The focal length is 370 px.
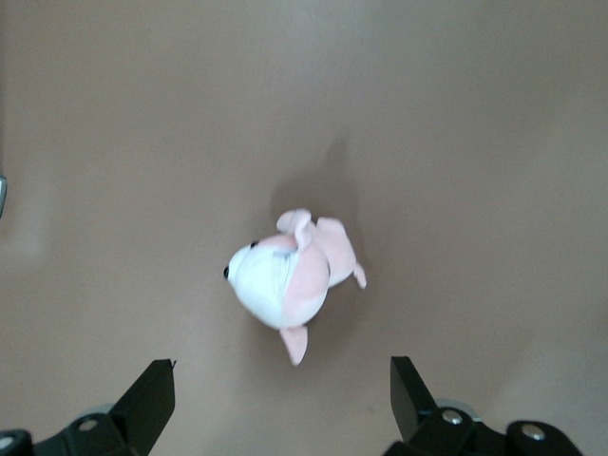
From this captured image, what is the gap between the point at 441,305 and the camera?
1.821ft

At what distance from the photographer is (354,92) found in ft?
1.547

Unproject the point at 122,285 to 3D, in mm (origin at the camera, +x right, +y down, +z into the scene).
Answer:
(-285, 87, 566)

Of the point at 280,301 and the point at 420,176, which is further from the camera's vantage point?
the point at 420,176

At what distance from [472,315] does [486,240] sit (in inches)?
4.77

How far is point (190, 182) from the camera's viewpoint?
0.515 meters

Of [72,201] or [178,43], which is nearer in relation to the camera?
[178,43]

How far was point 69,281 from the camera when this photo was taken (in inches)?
22.35

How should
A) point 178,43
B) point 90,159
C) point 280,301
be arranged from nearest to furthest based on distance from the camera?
1. point 280,301
2. point 178,43
3. point 90,159

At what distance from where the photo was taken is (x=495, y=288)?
0.543m

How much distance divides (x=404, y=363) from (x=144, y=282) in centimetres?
51.2

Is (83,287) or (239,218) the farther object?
(83,287)

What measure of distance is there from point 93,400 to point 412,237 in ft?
1.989

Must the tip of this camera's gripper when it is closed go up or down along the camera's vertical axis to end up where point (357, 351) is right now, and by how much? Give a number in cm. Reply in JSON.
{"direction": "down", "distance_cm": 13.3}

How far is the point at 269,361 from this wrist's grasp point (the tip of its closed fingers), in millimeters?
461

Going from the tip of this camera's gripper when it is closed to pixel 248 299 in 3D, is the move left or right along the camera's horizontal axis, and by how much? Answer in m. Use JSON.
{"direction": "left", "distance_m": 0.051}

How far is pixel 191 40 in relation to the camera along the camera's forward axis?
46.1cm

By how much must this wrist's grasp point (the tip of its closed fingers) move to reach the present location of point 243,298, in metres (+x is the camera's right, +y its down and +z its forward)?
(-0.056, 0.015, 0.231)

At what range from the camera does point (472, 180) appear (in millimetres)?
498

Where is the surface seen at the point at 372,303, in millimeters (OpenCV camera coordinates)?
(101, 112, 559)

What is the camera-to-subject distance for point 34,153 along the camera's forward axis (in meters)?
0.511

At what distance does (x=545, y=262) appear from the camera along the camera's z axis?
20.78 inches

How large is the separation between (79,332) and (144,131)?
35.0 cm

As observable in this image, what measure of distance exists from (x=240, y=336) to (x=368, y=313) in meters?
0.204

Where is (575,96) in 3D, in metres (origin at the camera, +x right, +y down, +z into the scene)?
(0.341, -0.169, 0.461)

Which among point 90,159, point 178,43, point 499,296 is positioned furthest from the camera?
point 499,296

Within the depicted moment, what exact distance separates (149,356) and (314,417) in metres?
0.296
